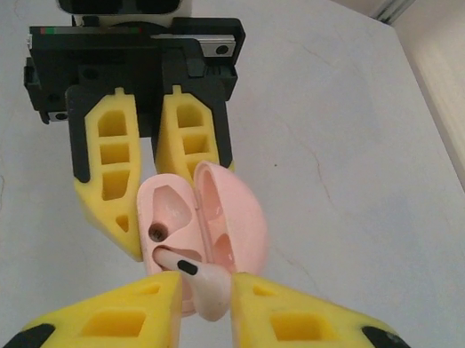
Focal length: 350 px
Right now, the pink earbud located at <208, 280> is 1.0 centimetres from the gripper tips.
